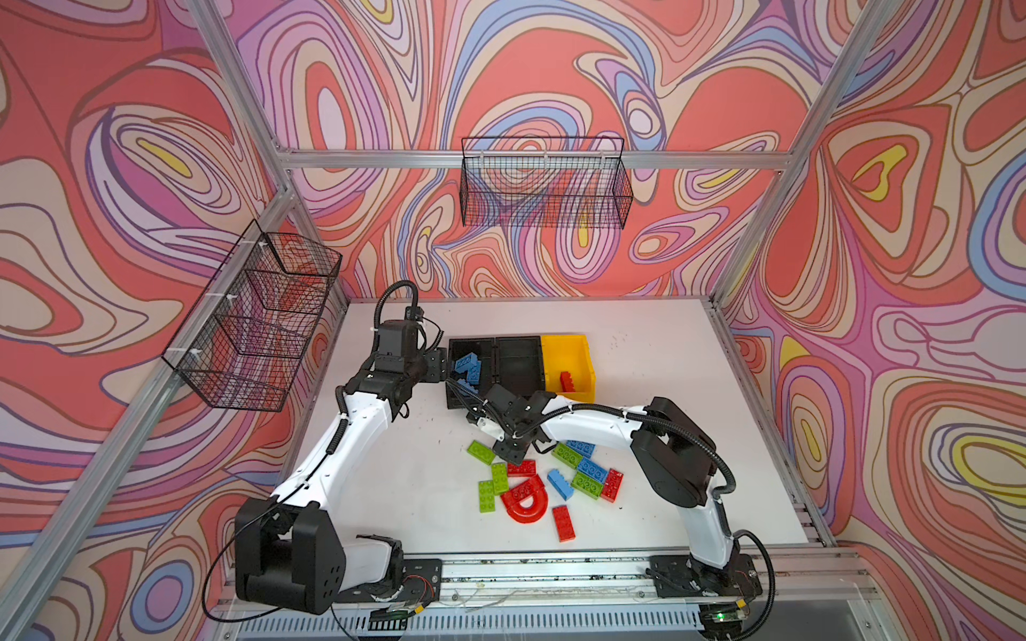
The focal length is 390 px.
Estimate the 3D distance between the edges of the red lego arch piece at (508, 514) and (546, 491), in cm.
9.3
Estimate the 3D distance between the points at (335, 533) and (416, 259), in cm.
87.4
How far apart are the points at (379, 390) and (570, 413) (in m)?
0.293
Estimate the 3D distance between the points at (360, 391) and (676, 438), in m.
0.460
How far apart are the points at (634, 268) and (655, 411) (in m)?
0.760
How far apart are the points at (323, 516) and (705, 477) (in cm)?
47.1
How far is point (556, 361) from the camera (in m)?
1.074
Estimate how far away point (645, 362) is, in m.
1.077
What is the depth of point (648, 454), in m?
0.498
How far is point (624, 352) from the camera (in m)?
1.127
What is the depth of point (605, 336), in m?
1.143
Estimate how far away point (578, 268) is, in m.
1.210
